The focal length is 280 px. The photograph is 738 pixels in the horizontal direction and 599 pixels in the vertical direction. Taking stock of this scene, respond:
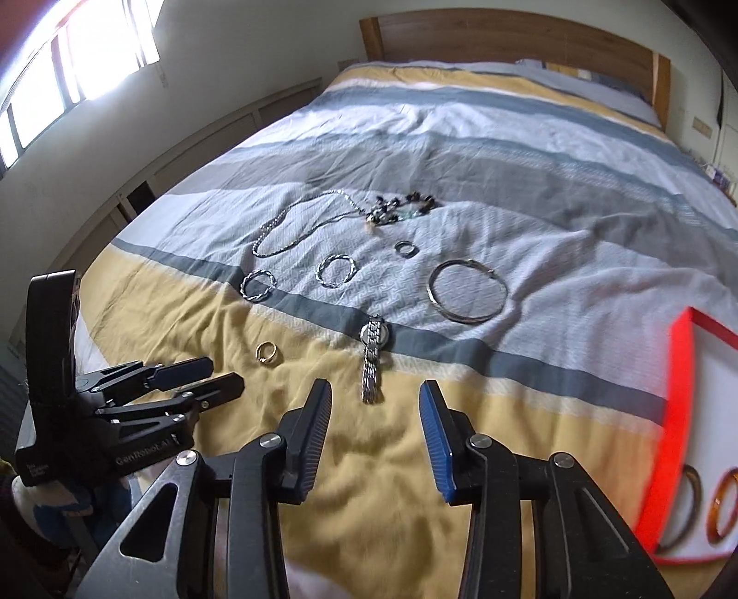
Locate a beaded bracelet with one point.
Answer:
(396, 206)

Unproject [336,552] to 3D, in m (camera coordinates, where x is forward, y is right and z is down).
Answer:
(0.124, -0.023, 0.142)

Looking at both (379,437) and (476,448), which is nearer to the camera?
(476,448)

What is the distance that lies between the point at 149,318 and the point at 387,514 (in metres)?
0.356

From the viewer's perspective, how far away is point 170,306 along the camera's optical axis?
28.8 cm

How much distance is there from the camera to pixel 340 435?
17.3cm

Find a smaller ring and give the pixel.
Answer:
(406, 248)

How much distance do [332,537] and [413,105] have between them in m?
0.957

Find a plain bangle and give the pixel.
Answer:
(466,292)

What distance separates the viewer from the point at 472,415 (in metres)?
0.166

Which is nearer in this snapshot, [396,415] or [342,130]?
[396,415]

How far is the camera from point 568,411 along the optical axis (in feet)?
0.501

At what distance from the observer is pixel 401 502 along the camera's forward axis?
138 millimetres

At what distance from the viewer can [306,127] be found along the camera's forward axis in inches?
27.14

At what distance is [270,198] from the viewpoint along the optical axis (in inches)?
15.42

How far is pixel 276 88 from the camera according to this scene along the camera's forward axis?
1.292 metres

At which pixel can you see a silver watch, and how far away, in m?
(373, 355), 0.208 m

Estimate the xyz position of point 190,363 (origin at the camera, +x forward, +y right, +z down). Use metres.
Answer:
(0.189, -0.147, 0.039)

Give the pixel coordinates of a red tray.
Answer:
(679, 405)

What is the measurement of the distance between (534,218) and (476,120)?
0.429 m

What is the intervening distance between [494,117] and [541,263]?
544mm

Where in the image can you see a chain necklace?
(300,239)

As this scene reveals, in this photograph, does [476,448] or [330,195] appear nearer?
[476,448]
